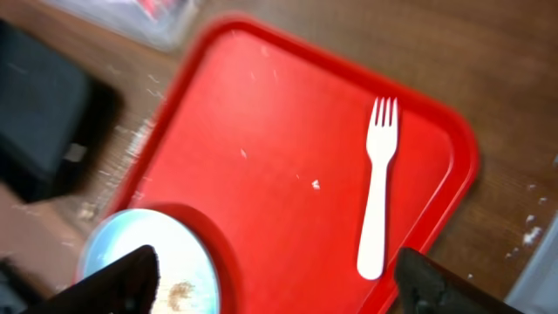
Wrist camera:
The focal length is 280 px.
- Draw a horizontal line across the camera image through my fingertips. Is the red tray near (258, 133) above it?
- yes
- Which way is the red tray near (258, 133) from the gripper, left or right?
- left
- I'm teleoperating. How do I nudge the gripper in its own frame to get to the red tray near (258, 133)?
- 20 mm left, 30 mm down, 206 mm forward
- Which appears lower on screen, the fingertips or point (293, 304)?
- point (293, 304)
